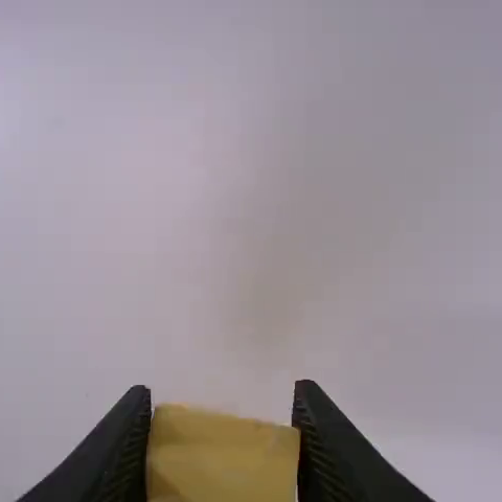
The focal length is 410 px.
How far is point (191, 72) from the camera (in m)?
0.140
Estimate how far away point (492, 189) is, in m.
0.138
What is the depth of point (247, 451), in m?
0.079
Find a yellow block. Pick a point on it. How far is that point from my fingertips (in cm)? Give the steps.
Where the fingertips would meet: at (225, 406), depth ≈ 9.5 cm
Yellow block: at (206, 455), depth ≈ 7.9 cm
Ahead = object depth − fingertip depth = 7.9 − 9.5 = -1.6 cm
Right of the fingertips ≈ -0.4 cm
Down from the fingertips ≈ 0.4 cm
Straight-line distance = √(ahead² + right² + down²) = √((-1.6)² + (-0.4)² + 0.4²) = 1.7 cm
